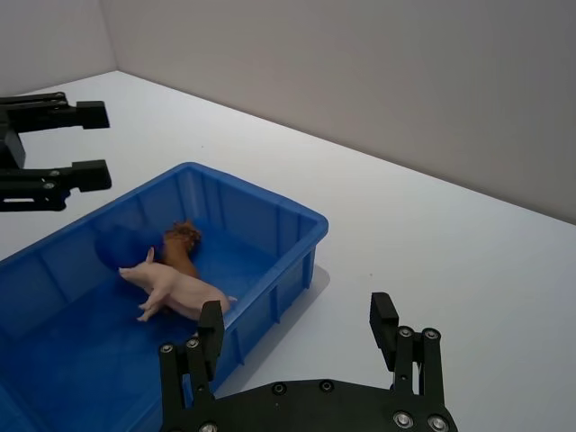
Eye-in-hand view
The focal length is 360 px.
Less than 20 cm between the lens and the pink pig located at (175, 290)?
No
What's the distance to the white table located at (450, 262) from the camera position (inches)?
14.4 in.
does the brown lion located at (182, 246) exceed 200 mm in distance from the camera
Yes
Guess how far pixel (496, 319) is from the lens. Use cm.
Approximately 31.3 cm.
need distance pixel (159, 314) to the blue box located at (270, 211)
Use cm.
Around 13.5 cm.
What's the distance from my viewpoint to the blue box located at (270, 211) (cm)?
33.4 cm.
